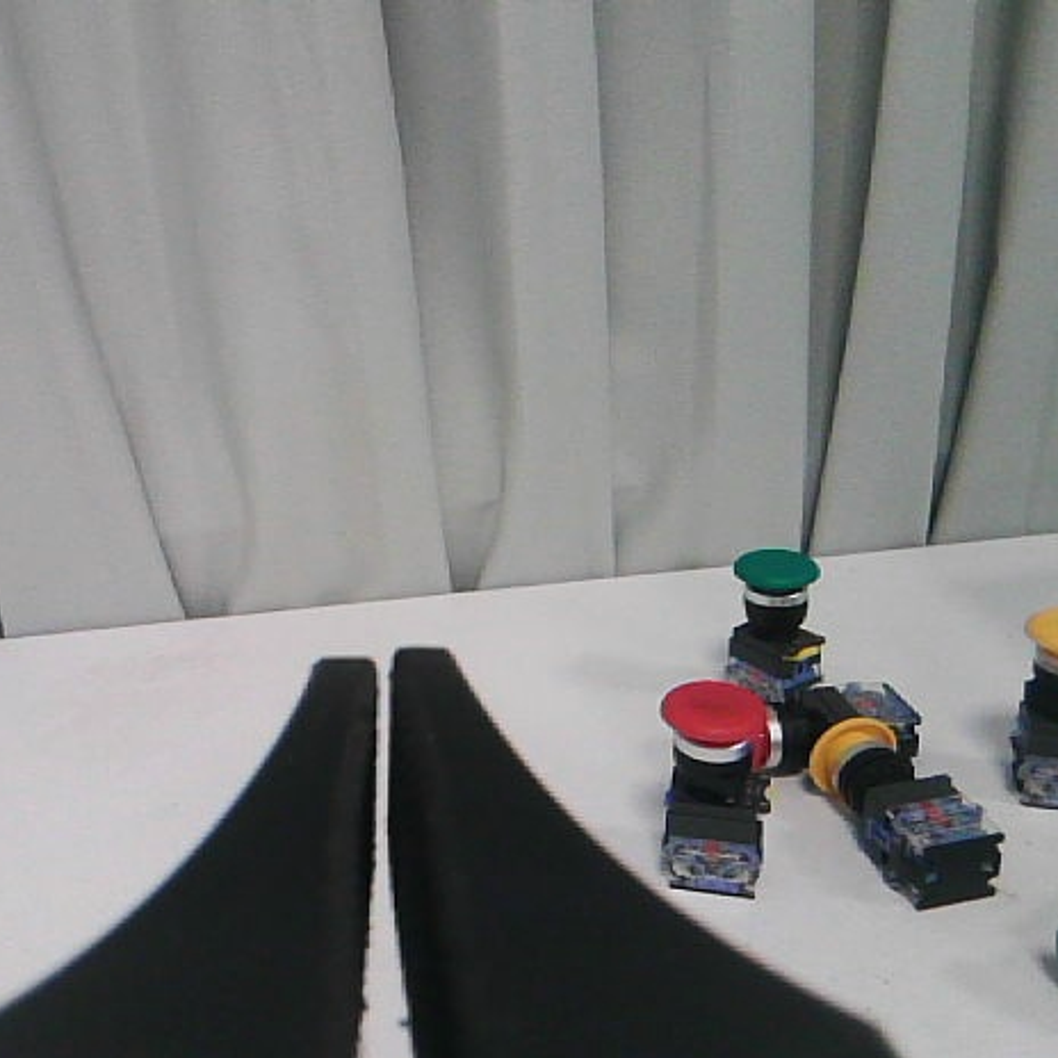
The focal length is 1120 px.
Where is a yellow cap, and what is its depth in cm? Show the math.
Position in the image: (849, 735)
Opposite edges: (813, 781), (882, 721)
Size in the image = sqrt((882 - 813)^2 + (781 - 721)^2) = 91 px
True size: about 3.8 cm
Depth = focal length * true size / size in the image = 1120 * 3.8 / 91 = 46.8 cm
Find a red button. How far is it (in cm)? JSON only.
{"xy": [712, 712], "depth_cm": 43.8}
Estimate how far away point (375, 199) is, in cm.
60.6
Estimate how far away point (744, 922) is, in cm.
43.6
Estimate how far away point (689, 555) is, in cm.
69.5
